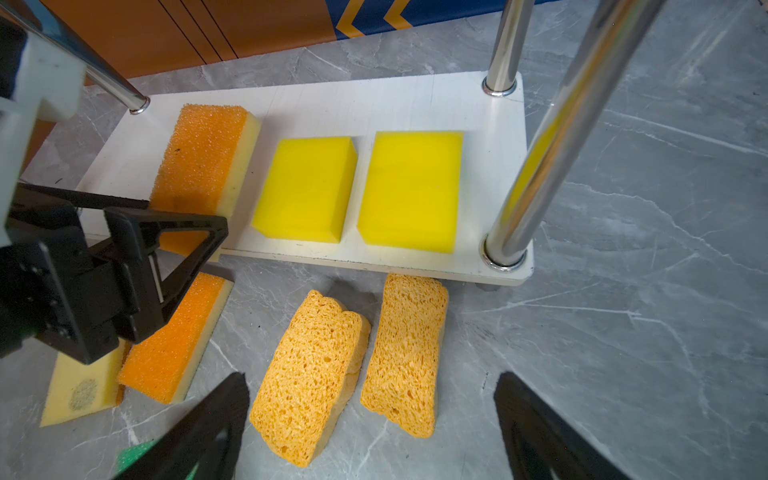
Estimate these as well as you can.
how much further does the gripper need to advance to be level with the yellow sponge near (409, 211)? Approximately 116 mm.
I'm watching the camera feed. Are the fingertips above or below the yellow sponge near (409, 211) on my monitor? Below.
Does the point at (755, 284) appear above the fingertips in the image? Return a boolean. True.
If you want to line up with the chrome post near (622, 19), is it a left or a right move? Right.
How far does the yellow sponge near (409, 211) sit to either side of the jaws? Right 27 mm.
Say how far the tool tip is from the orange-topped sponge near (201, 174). Approximately 197 mm.
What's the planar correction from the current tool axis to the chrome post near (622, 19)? Right 59 mm / up 101 mm.
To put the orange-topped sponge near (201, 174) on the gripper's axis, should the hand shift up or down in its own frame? Up.
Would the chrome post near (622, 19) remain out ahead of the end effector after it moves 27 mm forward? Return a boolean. False
